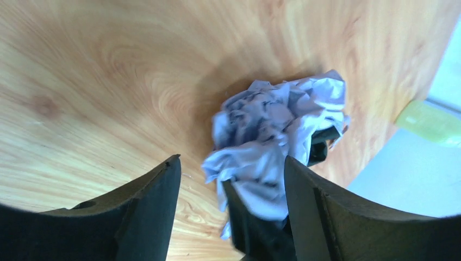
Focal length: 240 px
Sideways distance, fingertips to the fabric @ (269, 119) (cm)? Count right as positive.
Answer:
3.1
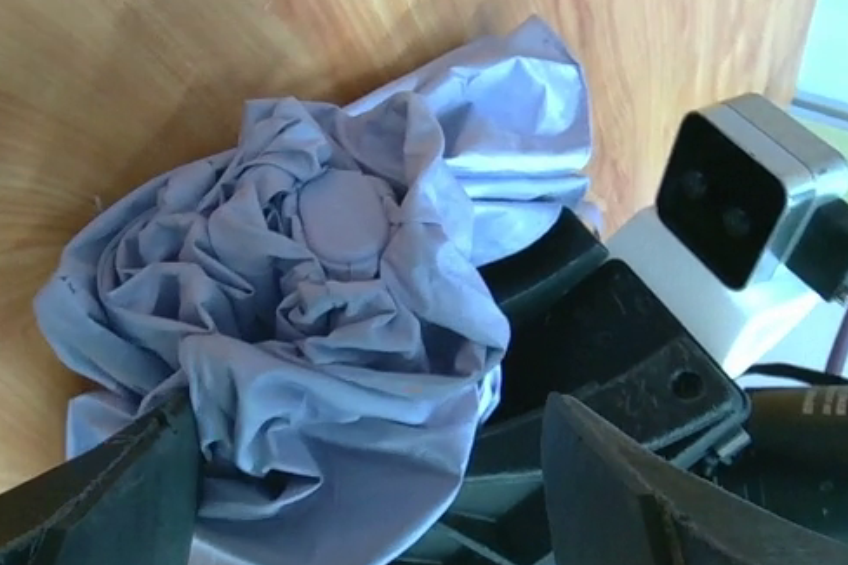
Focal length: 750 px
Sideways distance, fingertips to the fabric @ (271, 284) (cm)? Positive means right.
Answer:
-2.0
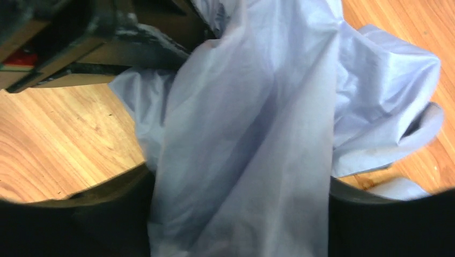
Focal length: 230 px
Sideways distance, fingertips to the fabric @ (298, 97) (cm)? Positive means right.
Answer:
2.9
